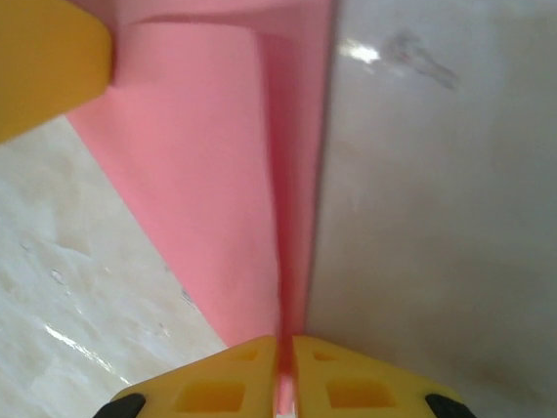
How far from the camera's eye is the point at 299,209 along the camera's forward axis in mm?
80

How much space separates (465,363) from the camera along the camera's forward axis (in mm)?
77

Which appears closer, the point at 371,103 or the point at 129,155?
the point at 371,103

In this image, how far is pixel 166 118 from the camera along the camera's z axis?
8.7 centimetres

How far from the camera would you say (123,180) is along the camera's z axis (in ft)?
0.330

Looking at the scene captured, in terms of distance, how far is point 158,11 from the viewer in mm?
80

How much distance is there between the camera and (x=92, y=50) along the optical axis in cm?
8.0

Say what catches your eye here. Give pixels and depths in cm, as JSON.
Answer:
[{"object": "paper", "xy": [207, 194], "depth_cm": 8.9}]

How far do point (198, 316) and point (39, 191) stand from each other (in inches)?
2.51

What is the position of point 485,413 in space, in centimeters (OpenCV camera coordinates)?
(4.3, 4.3, 7.8)

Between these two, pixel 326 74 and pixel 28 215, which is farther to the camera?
pixel 28 215

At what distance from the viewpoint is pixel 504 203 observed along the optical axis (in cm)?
6.6

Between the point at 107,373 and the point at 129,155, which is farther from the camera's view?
the point at 107,373

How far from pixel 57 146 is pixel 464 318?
4.42 inches

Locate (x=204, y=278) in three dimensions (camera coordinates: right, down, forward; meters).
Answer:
(-0.019, 0.018, 0.098)

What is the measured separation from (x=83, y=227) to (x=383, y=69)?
0.310ft

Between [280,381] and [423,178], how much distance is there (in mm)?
58

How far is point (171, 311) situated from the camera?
109mm
